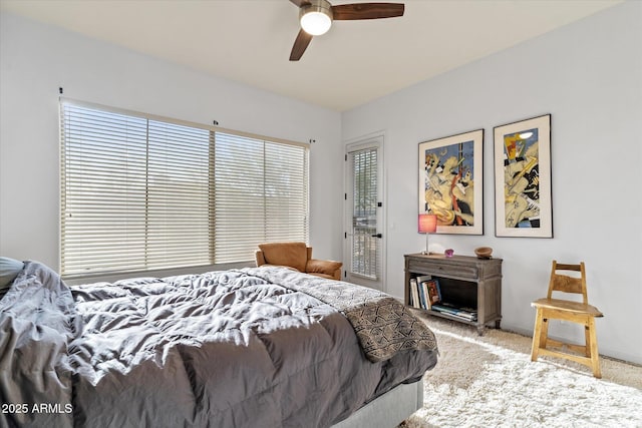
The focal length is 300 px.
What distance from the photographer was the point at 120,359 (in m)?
1.00

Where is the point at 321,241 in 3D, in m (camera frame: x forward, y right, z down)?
(4.87, 0.01, 0.43)

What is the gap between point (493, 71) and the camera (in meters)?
3.30

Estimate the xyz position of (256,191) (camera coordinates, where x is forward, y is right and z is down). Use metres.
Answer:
(4.25, -0.90, -0.31)

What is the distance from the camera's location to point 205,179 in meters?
3.80

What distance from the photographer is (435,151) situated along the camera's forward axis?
3.79 metres

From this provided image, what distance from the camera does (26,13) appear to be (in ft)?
8.89

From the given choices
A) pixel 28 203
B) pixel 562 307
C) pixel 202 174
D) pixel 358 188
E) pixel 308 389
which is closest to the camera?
pixel 308 389

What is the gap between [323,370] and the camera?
124 centimetres

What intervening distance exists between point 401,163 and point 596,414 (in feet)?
10.2

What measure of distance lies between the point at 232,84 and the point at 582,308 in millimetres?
4312

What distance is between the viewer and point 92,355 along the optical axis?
1018mm

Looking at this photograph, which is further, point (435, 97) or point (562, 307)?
point (435, 97)

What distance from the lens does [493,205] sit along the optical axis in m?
3.27

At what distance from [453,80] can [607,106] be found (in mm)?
1515

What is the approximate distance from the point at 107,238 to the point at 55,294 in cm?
174

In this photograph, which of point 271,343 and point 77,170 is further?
point 77,170

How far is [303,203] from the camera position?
15.5 ft

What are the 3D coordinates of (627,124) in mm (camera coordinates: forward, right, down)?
(2484, 2501, -729)

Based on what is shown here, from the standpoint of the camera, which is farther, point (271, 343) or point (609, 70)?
point (609, 70)

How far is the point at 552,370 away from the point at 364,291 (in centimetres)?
169

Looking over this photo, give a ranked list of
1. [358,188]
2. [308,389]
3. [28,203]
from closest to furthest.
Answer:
[308,389] → [28,203] → [358,188]

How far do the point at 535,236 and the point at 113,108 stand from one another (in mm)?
4456
